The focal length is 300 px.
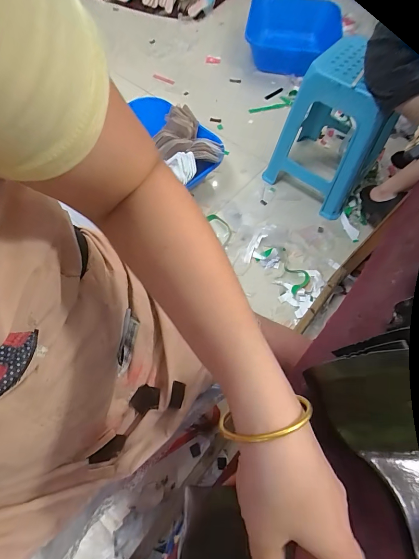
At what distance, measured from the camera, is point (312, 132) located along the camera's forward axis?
52.54 inches

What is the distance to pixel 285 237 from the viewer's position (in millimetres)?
1144

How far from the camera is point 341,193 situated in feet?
3.851

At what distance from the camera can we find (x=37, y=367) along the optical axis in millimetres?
249

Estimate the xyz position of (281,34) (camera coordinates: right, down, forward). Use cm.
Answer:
(39.4, -133.6, 162.4)

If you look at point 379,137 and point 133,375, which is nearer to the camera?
point 133,375

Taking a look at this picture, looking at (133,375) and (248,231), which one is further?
(248,231)

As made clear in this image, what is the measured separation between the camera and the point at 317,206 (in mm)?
1230

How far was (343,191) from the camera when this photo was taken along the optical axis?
1176mm

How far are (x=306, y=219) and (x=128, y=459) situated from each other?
3.668 feet

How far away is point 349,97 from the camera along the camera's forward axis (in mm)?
929

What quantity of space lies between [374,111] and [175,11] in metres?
1.555

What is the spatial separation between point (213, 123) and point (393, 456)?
150.9cm

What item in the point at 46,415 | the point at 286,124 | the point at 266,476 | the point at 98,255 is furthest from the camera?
the point at 286,124

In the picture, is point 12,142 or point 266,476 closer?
point 12,142

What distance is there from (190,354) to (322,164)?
4.259ft

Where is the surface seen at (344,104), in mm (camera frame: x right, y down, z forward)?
(441, -574, 975)

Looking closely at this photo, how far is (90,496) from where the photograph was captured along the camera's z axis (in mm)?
342

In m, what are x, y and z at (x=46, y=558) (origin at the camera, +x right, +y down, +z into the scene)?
(-0.188, 0.321, 0.343)

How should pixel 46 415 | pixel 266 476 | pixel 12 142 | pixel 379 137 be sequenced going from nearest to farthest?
pixel 12 142, pixel 266 476, pixel 46 415, pixel 379 137

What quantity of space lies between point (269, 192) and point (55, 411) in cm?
119.6

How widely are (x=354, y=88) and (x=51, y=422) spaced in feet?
3.595

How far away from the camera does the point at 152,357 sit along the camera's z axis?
371mm
